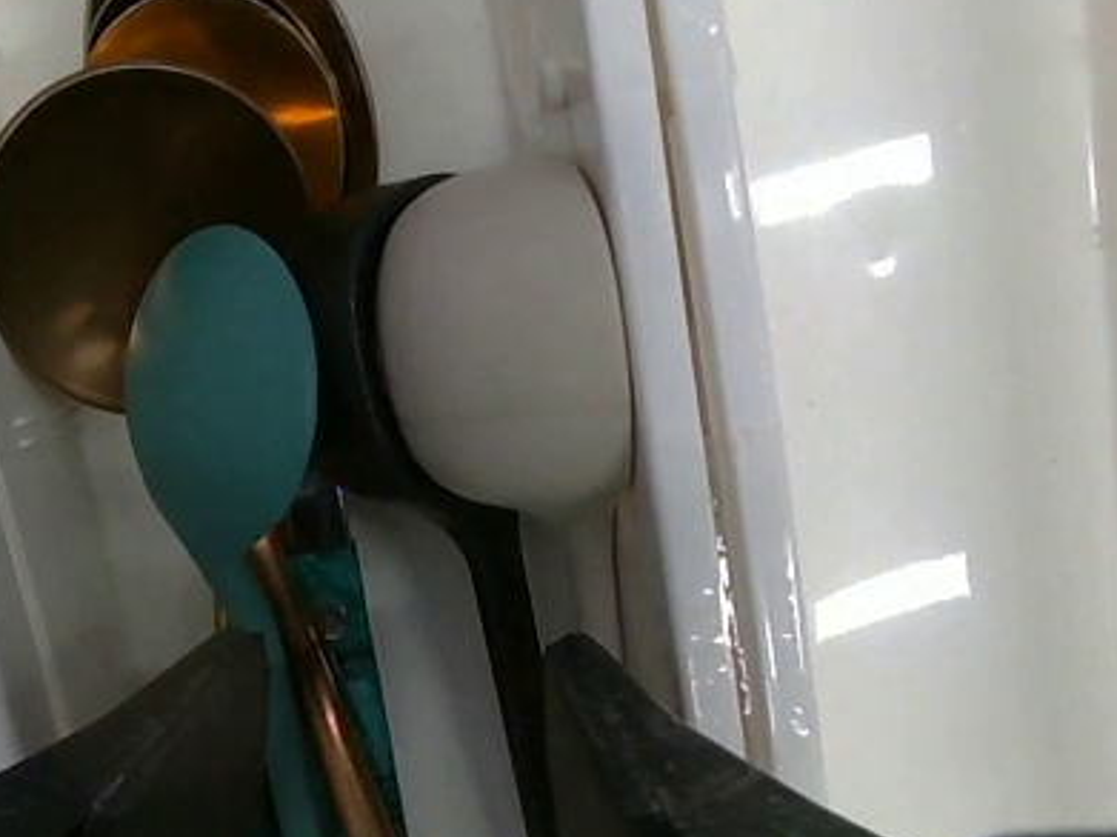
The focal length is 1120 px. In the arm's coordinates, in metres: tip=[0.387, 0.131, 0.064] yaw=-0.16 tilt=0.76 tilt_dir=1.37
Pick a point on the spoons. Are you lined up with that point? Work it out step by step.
Spoons: at (169, 198)
Going straight down, the gripper lands at: (403, 587)
Gap right in the picture: about -0.031 m
Gap up in the picture: about 0.060 m
Picture right, in the arm's axes = (cos(yaw), sin(yaw)) = (cos(-0.16), sin(-0.16)) = (0.987, -0.159)
Picture up, in the arm's axes = (-sin(yaw), cos(yaw)) = (0.159, 0.987)
Move = gap right * picture right + gap up * picture up = -0.031 * (0.987, -0.159) + 0.060 * (0.159, 0.987) = (-0.021, 0.064) m
Target = tip + move = (0.387, 0.131) + (-0.021, 0.064) = (0.366, 0.195) m
Distance to move = sqrt((-0.021)^2 + 0.064^2) = 0.067 m
Lined up (within 0.02 m)? 0.067 >= 0.02, so no
